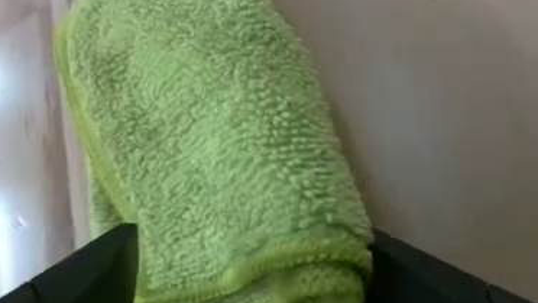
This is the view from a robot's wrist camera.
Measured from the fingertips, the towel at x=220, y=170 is 0.020 meters away.
